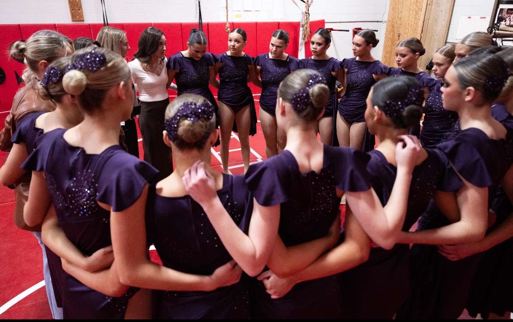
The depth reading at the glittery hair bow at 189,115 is 1.23 m.
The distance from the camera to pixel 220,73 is 3.53 m.
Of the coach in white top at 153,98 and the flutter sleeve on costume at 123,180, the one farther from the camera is the coach in white top.
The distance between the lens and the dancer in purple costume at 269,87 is 3.58 m.
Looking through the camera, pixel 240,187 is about 1.30 m away.
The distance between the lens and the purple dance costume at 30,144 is 1.53 m.
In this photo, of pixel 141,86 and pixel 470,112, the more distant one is pixel 141,86.
